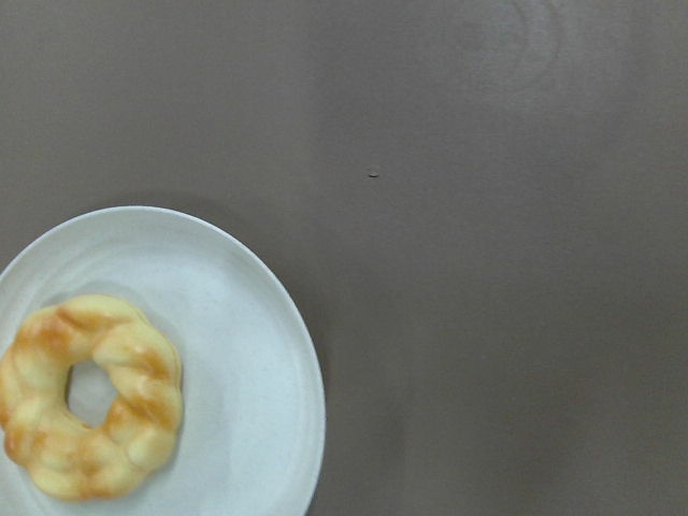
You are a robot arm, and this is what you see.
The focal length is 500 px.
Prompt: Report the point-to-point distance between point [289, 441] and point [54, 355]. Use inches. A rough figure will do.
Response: 5 inches

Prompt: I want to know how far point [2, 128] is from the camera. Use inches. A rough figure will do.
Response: 12 inches

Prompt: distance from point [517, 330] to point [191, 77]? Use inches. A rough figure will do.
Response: 9 inches

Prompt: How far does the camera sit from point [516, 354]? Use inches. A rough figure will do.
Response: 10 inches

